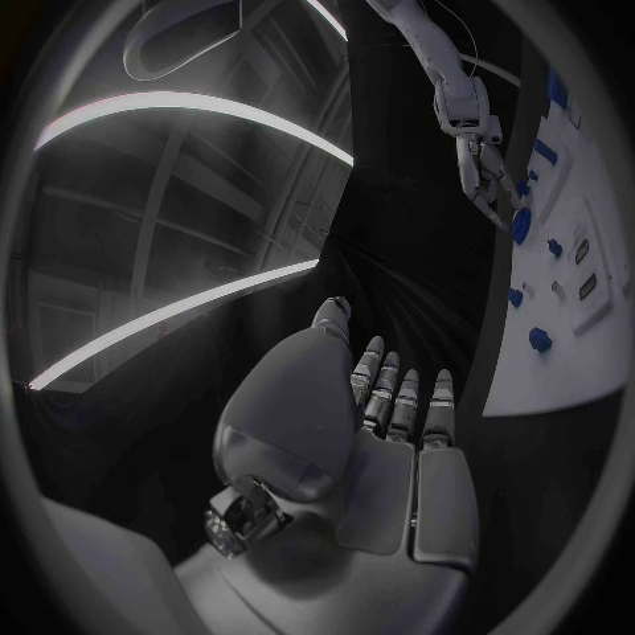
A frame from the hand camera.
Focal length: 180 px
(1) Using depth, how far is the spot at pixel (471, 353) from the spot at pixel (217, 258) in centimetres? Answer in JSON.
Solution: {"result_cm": 265}
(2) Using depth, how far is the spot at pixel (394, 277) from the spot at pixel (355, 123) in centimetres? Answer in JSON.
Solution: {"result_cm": 104}
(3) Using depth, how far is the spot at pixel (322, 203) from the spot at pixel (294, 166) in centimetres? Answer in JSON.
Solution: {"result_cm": 89}
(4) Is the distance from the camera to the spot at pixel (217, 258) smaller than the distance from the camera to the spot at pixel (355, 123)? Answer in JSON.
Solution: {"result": false}
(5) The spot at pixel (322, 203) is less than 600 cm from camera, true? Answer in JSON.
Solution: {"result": true}
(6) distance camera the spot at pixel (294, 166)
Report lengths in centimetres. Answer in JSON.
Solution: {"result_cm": 222}
